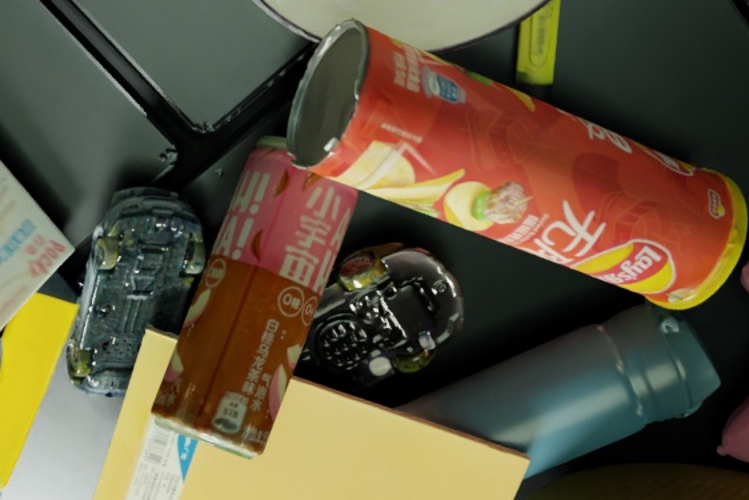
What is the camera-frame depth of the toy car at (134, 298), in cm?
62.9
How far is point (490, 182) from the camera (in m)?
0.534
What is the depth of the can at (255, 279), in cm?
58.6
